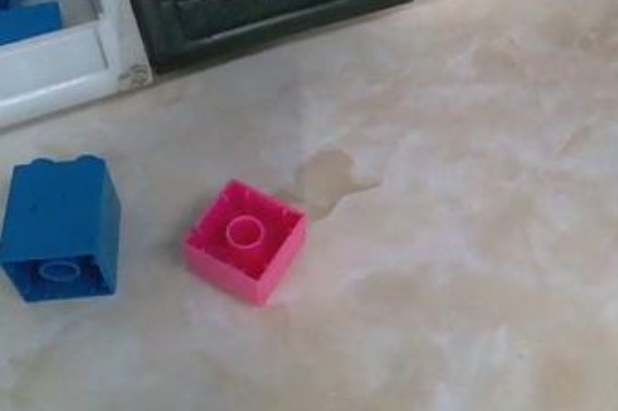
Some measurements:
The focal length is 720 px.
Measuring each object's horizontal distance from the right edge of the image, which is farther, the loose blue lego at column 59, row 227 or the pink lego at column 245, row 242?
the loose blue lego
Would turning the camera right swing it toward or away from the loose blue lego at column 59, row 227?
away from
